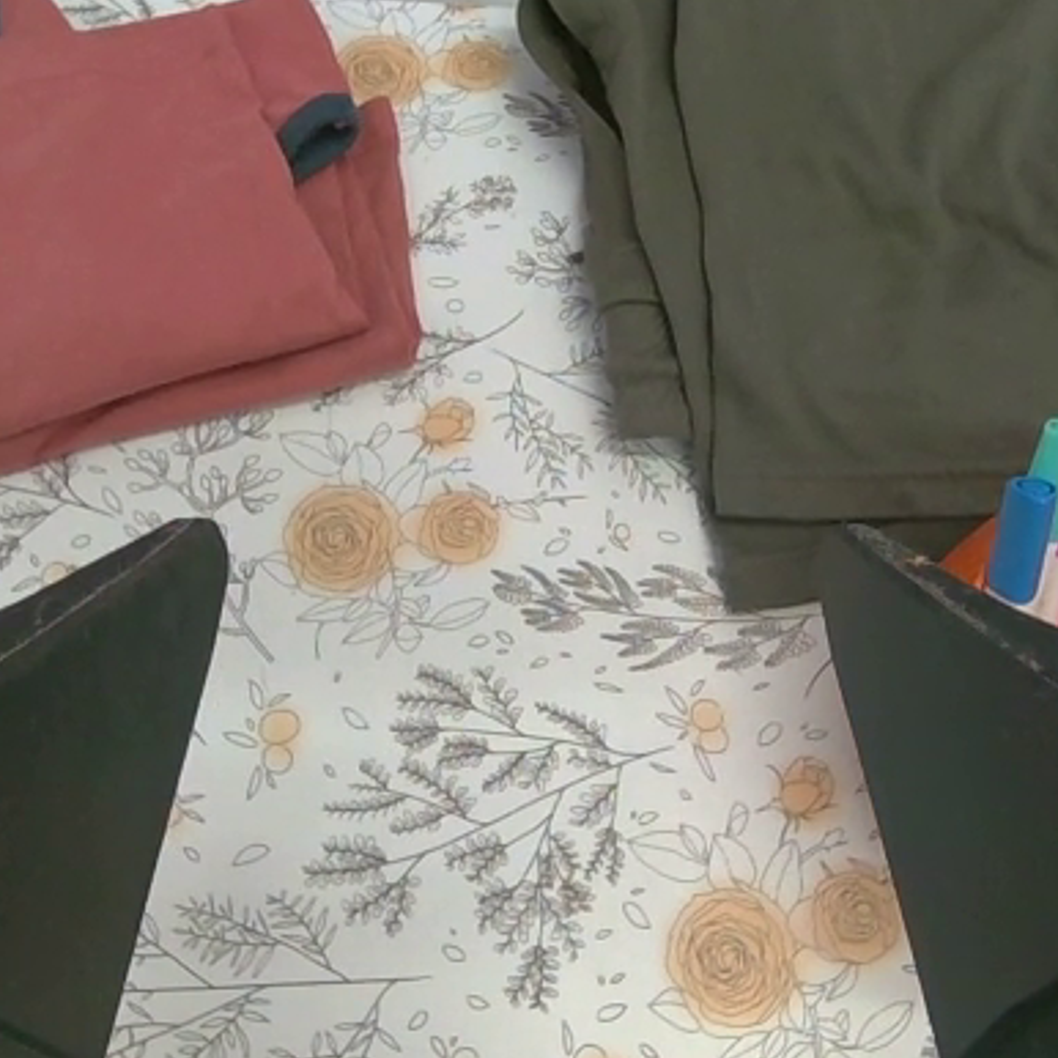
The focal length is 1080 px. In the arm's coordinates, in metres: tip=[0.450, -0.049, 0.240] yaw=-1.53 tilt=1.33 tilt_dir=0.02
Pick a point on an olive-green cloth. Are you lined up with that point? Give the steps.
Olive-green cloth: at (919, 209)
Where the gripper would land if lowered straight down: (486, 765)
Gap right in the image ≈ 0.155 m
Gap up in the image ≈ 0.192 m
Image right, in the arm's axes = (cos(yaw), sin(yaw)) = (cos(-1.53), sin(-1.53)) = (0.041, -0.999)
Image up, in the arm's axes = (-sin(yaw), cos(yaw)) = (0.999, 0.041)
Move = gap right × image right + gap up × image up = 0.155 × (0.041, -0.999) + 0.192 × (0.999, 0.041) = (0.198, -0.147) m
Target = tip + move = (0.450, -0.049) + (0.198, -0.147) = (0.648, -0.196) m
Length of the move = √(0.198² + (-0.147)²) = 0.247 m
Lined up (within 0.02 m)? 0.247 ≥ 0.02, so no
